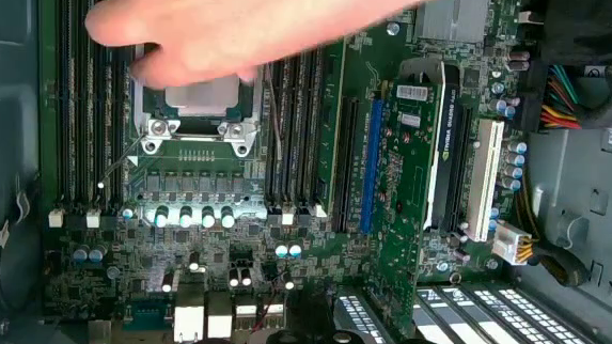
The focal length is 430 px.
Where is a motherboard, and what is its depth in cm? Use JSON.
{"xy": [362, 167], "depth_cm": 28.7}
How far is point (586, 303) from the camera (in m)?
0.263
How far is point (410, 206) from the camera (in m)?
0.232
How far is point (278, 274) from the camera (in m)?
0.285
